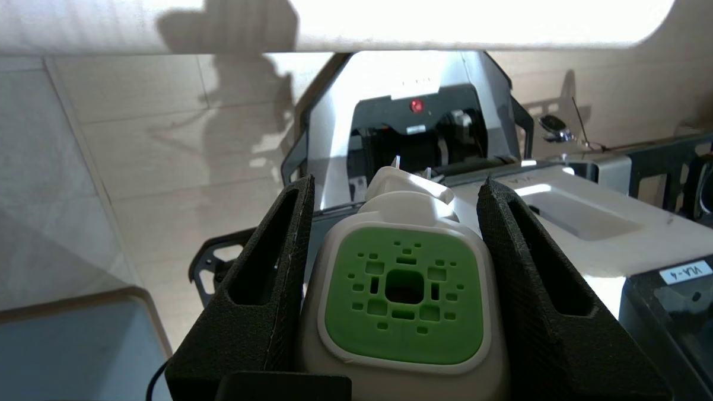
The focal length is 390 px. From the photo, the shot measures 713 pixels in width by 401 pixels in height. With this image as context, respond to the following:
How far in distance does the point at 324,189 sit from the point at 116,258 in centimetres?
60.5

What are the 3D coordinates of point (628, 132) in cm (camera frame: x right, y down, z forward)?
(83.7, -20.9, 115.8)

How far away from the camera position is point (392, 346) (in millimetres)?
77

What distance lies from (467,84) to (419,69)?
0.357ft

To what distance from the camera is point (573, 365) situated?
6.3 cm

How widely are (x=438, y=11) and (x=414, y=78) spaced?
1.827 feet

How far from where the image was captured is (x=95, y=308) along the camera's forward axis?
1.031 meters

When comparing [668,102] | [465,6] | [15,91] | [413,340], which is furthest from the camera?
[668,102]

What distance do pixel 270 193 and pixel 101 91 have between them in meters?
0.435

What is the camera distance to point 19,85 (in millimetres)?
815

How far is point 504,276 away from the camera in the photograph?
92 mm

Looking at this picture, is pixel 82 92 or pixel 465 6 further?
pixel 82 92

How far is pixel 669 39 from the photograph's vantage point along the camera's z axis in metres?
1.070

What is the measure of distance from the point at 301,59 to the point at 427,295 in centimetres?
89.9

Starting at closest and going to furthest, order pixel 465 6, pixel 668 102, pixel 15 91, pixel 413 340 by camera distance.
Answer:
1. pixel 413 340
2. pixel 465 6
3. pixel 15 91
4. pixel 668 102

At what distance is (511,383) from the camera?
7.9 centimetres

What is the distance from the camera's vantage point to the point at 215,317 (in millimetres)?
73

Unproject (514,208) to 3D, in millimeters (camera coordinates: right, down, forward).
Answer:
(44, 2, 105)

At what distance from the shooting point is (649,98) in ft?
3.693

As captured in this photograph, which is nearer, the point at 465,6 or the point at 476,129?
the point at 465,6

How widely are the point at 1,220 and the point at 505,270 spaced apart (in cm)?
119.9

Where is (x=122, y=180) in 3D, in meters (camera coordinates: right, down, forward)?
(-0.569, -0.049, 0.941)

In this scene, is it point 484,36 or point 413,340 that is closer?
point 413,340
